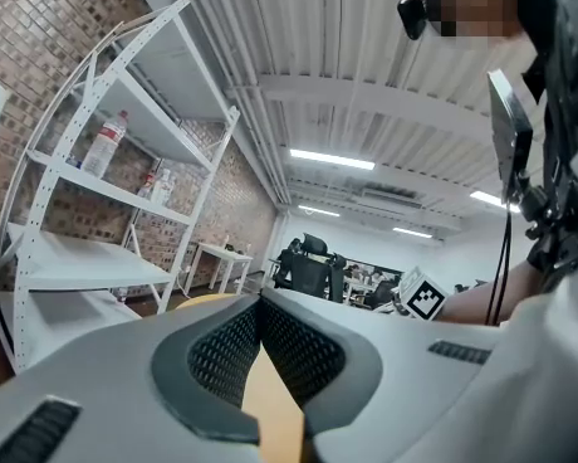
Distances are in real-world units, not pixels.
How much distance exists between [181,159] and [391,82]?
7.314 feet

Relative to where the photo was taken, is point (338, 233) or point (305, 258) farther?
point (338, 233)

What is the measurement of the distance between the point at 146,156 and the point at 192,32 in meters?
1.287

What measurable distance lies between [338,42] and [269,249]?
4.849 meters

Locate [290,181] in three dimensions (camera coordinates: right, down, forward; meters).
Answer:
(0.063, -1.239, 4.648)

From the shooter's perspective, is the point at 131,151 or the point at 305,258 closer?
the point at 131,151

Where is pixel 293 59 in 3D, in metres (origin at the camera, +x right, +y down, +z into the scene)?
(0.108, -1.763, 1.505)

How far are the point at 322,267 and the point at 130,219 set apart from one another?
5.596 ft

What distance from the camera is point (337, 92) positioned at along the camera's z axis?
5.422ft

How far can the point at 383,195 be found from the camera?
3.891m

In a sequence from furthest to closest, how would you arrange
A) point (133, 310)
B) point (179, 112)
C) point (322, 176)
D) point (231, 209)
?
point (322, 176) → point (231, 209) → point (133, 310) → point (179, 112)

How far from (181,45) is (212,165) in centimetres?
78.8

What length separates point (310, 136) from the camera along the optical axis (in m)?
2.849

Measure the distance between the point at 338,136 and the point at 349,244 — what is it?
2998mm

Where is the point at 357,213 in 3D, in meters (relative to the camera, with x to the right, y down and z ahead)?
(1.779, -0.444, 4.857)

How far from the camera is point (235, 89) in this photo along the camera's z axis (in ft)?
5.354

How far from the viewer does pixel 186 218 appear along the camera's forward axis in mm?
1101

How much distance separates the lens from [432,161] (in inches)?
103.25

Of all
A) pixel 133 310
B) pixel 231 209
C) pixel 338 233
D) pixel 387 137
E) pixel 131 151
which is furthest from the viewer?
pixel 338 233

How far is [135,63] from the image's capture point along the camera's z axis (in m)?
0.681

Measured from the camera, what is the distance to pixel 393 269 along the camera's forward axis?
4803mm

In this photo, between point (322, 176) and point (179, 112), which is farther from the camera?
point (322, 176)

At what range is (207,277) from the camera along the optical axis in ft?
9.120
